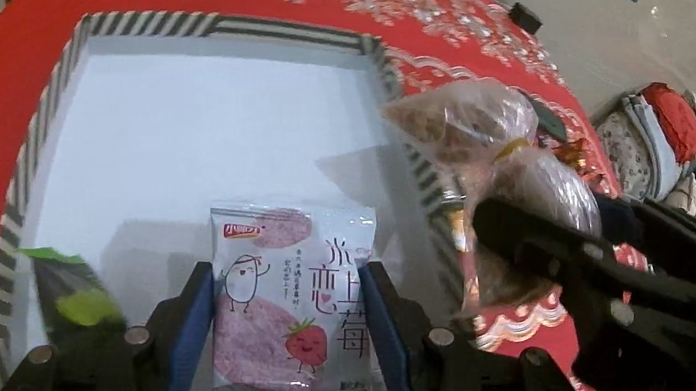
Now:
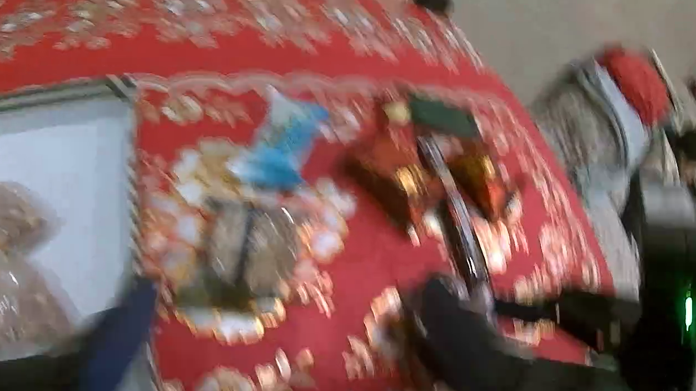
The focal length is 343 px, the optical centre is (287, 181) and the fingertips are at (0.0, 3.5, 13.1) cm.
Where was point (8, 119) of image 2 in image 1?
[238, 42]
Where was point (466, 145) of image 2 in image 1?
[567, 146]
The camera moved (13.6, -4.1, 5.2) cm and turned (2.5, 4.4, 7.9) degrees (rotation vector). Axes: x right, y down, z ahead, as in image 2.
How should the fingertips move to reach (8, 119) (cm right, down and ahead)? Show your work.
Same point in image 1: (238, 42)
Lens distortion: too large to triangulate
Depth by eye ≈ 18.1 cm
Right of the camera ≈ -19.9 cm
Down from the camera ≈ -4.5 cm
Offset = (right, down, depth) − fingertips = (-19.9, -4.5, 18.1) − (0.0, 3.5, 13.1) = (-19.9, -8.0, 5.0) cm
Would the fingertips close on that exact spot? no
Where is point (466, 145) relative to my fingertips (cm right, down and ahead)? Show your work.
Same point in image 1: (567, 146)
Lens distortion: too large to triangulate
Depth by eye ≈ 27.6 cm
Right of the camera ≈ 16.0 cm
Down from the camera ≈ -3.2 cm
Offset = (right, down, depth) − fingertips = (16.0, -3.2, 27.6) − (0.0, 3.5, 13.1) = (16.0, -6.7, 14.5) cm
Would the fingertips close on that exact spot? no
